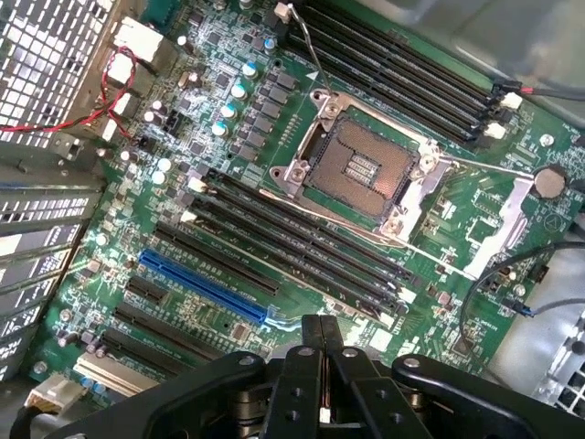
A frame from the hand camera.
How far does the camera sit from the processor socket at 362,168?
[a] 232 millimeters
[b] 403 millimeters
[a]
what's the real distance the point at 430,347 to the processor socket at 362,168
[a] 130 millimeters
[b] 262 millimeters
[a]
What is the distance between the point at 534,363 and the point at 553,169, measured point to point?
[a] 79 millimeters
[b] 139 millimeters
[b]
